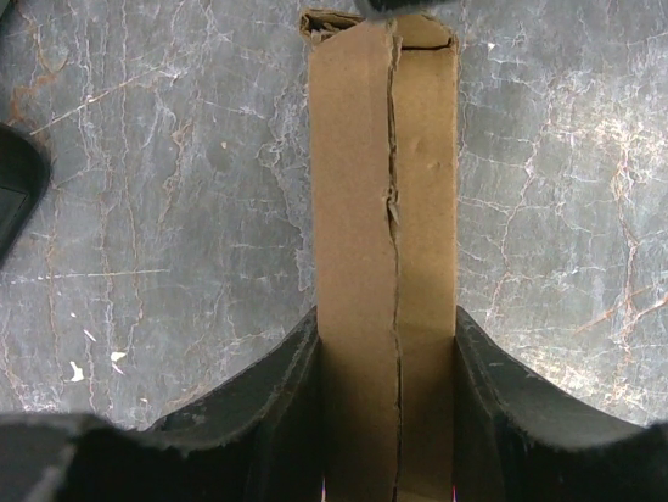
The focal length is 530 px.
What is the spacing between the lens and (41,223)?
0.914 feet

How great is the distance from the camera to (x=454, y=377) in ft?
0.372

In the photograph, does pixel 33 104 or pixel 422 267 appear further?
pixel 33 104

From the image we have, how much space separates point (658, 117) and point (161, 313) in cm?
24.9

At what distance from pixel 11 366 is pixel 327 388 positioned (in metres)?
0.248

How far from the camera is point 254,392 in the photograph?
8.8 centimetres

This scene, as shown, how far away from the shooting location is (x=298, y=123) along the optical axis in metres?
0.244

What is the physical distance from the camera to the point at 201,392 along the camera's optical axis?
0.276m

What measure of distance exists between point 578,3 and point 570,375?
0.544 ft

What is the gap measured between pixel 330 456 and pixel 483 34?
18.6 cm

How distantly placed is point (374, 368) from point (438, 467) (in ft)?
0.085

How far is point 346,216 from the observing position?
10.8 cm

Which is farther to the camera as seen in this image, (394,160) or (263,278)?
(263,278)

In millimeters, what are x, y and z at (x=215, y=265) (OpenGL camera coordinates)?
(-56, -7, -263)

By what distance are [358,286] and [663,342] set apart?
189mm

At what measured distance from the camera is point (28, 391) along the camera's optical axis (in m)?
0.296

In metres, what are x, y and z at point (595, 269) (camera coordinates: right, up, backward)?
(0.118, -0.009, -0.226)

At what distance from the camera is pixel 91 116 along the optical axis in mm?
264

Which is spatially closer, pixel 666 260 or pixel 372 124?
pixel 372 124

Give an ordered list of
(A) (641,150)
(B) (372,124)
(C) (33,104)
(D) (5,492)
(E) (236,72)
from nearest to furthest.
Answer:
1. (D) (5,492)
2. (B) (372,124)
3. (A) (641,150)
4. (E) (236,72)
5. (C) (33,104)

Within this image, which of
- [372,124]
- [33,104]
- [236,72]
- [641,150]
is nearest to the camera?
[372,124]

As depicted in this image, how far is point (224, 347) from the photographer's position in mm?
269

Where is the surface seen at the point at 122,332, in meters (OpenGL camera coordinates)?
(-0.106, -0.041, -0.279)
